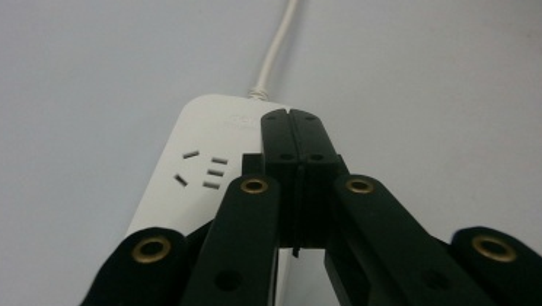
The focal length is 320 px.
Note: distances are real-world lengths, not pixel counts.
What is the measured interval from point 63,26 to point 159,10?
0.270 ft

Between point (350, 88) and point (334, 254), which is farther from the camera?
point (350, 88)

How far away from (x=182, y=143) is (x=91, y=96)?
0.108 m

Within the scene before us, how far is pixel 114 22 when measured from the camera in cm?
26.5

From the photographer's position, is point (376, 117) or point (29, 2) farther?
point (29, 2)

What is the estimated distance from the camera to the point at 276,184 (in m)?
0.077

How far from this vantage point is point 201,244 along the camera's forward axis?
0.071 metres

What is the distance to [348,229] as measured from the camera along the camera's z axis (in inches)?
2.73

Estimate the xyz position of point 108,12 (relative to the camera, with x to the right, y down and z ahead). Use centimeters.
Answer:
(-14.3, -12.4, 27.3)

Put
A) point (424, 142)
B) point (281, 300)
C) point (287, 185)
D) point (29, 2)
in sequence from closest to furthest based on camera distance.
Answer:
1. point (287, 185)
2. point (281, 300)
3. point (424, 142)
4. point (29, 2)

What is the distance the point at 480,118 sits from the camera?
7.87 inches

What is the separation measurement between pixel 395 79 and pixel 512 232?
0.114 metres

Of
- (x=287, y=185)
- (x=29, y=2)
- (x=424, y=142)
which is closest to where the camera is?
(x=287, y=185)

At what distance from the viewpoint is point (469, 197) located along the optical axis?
0.564 feet

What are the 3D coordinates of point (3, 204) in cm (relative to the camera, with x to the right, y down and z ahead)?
(-15.2, 2.9, 17.6)

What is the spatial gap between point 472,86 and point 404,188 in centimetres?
9.8

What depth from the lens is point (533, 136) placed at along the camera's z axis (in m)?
0.192

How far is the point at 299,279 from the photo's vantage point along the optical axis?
0.152 m

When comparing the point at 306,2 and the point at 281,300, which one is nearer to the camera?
the point at 281,300

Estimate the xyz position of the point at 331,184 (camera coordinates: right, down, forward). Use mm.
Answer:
(15, 8, 81)

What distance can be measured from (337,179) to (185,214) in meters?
0.082

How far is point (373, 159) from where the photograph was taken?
7.34 inches
